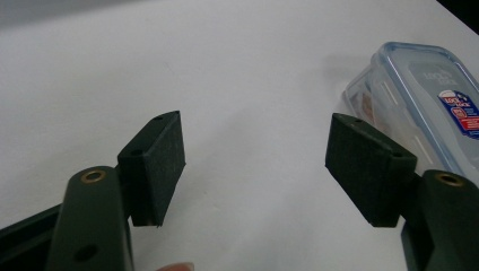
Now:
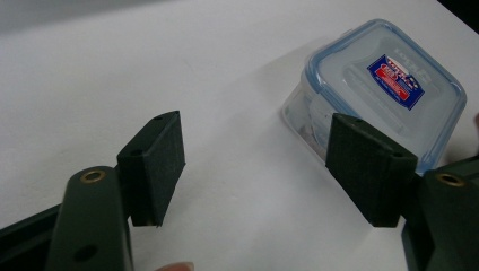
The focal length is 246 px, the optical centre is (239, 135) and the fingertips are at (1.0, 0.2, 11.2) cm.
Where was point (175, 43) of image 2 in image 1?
[156, 44]
